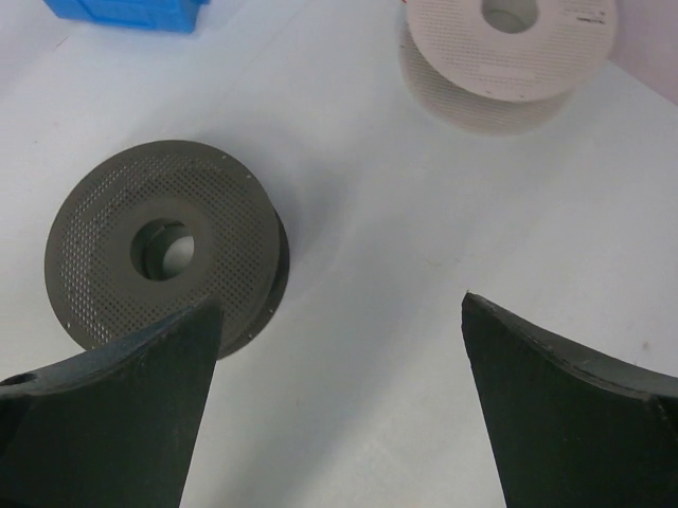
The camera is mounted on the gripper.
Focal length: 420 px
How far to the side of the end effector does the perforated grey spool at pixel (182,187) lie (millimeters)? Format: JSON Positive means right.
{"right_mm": -139}

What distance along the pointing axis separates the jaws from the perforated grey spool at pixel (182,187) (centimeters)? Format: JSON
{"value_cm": 19.1}

